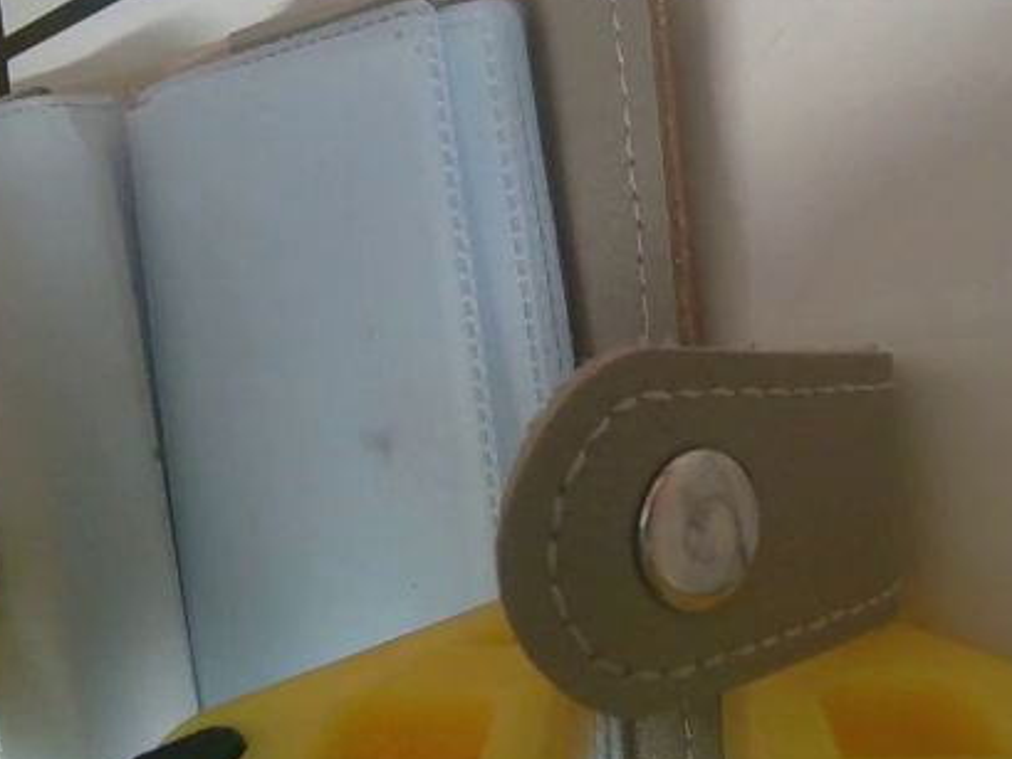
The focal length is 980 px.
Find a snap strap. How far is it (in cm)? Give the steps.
Location: (696, 532)
Opposite edges: (698, 349), (698, 698)
Size in pixels = 698 - 349 = 349 px
Real size ≈ 2.4 cm
Depth = focal length × real size / size in pixels = 980 × 2.4 / 349 = 6.7 cm
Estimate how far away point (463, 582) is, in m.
0.10
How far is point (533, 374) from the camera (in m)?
0.09
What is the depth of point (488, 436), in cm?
9.6
